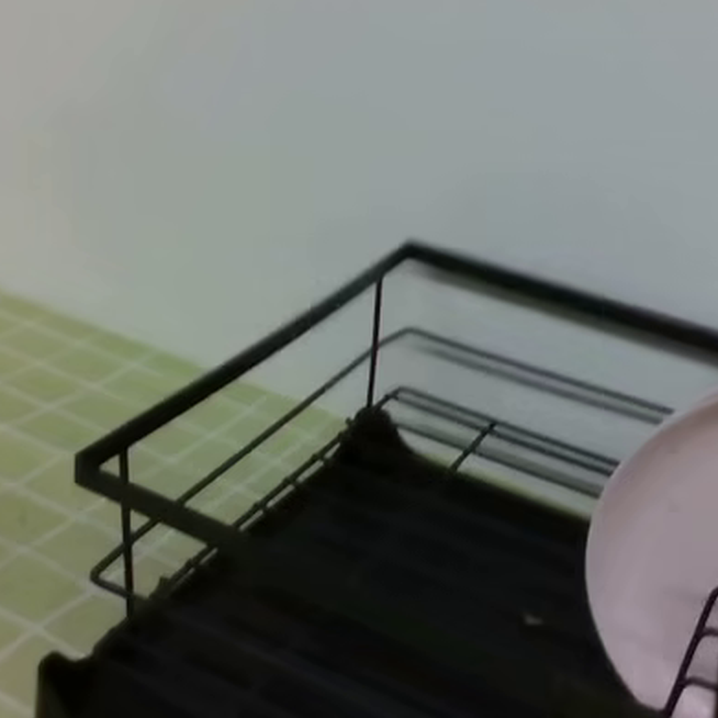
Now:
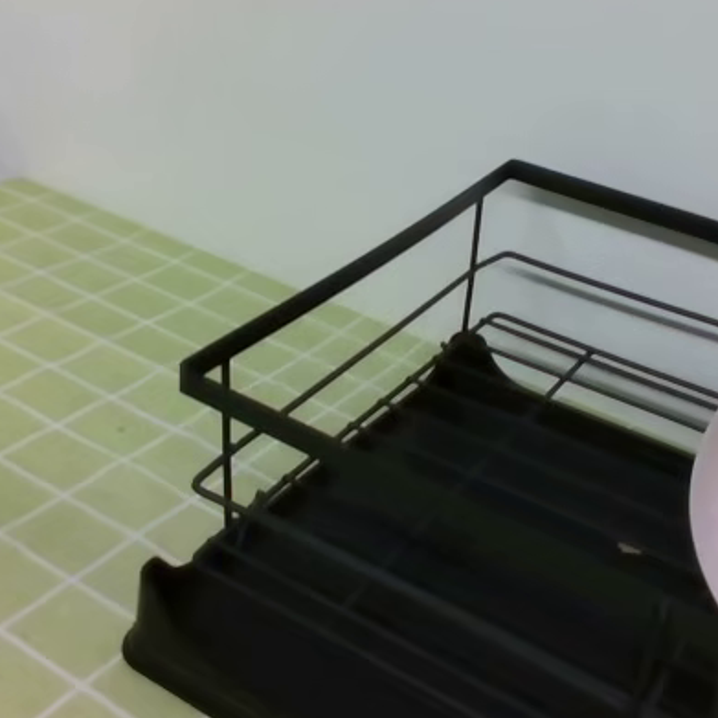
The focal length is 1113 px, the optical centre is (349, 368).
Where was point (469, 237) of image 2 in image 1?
[370, 316]
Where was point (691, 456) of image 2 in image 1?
[586, 526]
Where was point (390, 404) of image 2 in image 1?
[296, 483]
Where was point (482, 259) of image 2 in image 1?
[383, 337]
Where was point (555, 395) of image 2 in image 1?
[460, 468]
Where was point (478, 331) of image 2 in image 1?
[383, 406]
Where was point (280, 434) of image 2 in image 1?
[176, 522]
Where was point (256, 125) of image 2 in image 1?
[158, 208]
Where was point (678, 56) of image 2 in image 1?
[561, 141]
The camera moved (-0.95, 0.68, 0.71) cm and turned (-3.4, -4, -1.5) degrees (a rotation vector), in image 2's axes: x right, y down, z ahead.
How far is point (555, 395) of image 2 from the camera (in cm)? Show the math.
In image 1: (460, 468)
Lens distortion: small
With the camera's turn undone = (460, 468) rotated by (3.4, 4, 1.5) degrees = (537, 406)
Parallax in x = 537 - 555 = -18 px
Pixels from centre = 537 - 349 = 188 px
Depth = (focal length * move right - pixels from centre * move ahead) / parallax = (1113 * (-0.95) - 188 * 0.71) / (-18) = (-1057.35 - 133.48) / (-18) = -1190.83 / (-18) = 66.2 cm
